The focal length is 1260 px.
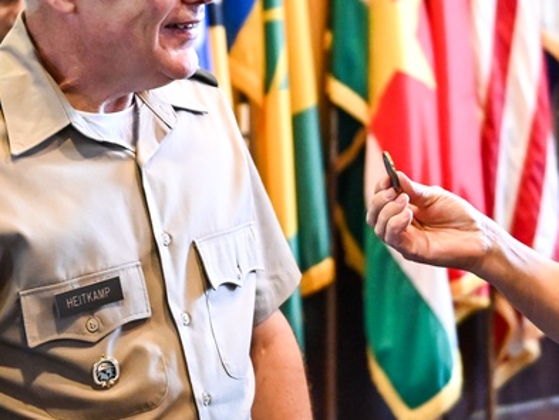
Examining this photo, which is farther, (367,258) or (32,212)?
(367,258)

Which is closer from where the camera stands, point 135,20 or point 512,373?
point 135,20

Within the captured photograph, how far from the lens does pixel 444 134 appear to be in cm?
395

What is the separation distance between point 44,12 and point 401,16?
2374mm

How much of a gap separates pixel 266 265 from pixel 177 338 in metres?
0.26

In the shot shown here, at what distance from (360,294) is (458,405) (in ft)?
1.76

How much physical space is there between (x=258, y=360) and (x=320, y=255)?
204 cm

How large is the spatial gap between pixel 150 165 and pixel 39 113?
0.15m

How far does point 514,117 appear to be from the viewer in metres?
4.07

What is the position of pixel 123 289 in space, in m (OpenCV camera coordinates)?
(-0.19, 0.10, 1.54)

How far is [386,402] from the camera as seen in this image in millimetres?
4063

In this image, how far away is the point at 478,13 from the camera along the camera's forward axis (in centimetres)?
405

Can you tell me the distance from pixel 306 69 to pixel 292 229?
1.62ft

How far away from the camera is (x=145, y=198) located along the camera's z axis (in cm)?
160

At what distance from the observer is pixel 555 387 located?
450 centimetres

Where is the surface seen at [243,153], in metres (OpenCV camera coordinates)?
(-0.05, -0.08, 1.81)

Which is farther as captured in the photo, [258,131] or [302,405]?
[258,131]

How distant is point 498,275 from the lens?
1622 millimetres

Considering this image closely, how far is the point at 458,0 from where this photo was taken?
3.99 meters

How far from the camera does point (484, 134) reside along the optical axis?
410 centimetres

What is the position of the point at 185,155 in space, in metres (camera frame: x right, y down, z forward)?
(-0.12, -0.07, 1.69)

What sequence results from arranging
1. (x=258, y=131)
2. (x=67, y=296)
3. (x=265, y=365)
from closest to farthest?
(x=67, y=296), (x=265, y=365), (x=258, y=131)

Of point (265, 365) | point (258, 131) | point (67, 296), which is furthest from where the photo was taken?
point (258, 131)
